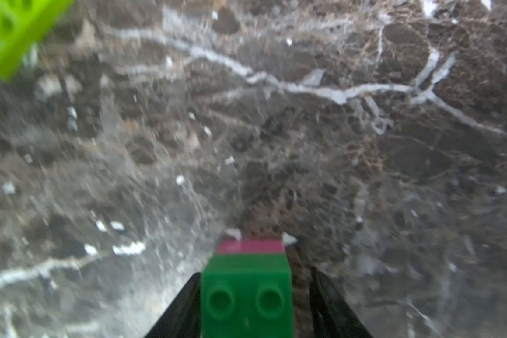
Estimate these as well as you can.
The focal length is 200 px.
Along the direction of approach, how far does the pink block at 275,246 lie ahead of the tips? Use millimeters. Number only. 11
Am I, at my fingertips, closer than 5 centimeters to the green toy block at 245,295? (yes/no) yes
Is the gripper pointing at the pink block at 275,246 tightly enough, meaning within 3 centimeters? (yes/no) yes
